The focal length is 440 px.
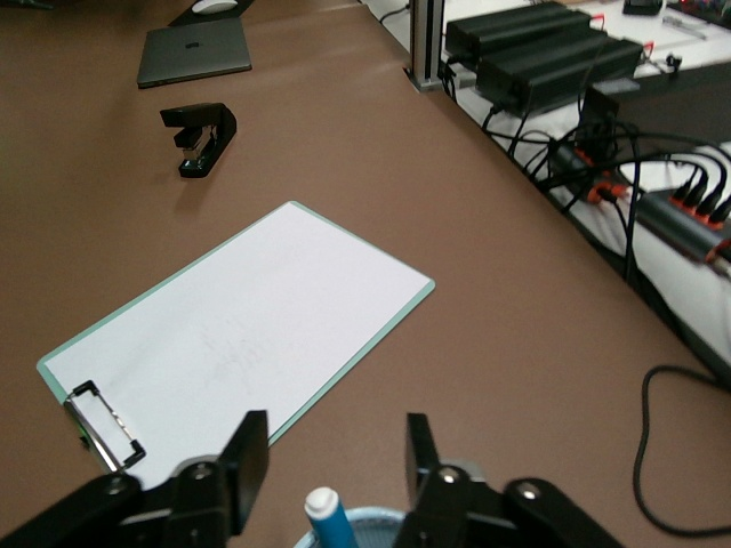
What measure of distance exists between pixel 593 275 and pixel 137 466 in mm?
433

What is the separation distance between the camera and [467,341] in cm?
39.1

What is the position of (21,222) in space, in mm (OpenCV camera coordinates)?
(-434, -68, 548)

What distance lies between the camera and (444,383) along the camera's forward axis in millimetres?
364

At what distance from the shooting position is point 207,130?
614 mm

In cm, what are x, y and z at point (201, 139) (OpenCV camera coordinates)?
(-22.8, -18.7, 60.2)

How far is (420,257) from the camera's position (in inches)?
18.37

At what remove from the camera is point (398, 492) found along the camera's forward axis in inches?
12.06

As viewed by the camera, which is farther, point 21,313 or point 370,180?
point 370,180

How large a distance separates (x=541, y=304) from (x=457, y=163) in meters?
0.249

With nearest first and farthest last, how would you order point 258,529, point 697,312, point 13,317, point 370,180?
1. point 258,529
2. point 697,312
3. point 13,317
4. point 370,180

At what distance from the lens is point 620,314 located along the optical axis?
1.319ft

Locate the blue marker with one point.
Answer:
[332, 522]

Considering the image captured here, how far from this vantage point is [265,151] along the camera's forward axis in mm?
634

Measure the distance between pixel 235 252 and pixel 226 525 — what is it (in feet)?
1.369

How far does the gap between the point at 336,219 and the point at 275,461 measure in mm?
281

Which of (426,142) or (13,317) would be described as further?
(426,142)

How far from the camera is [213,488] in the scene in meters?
0.109
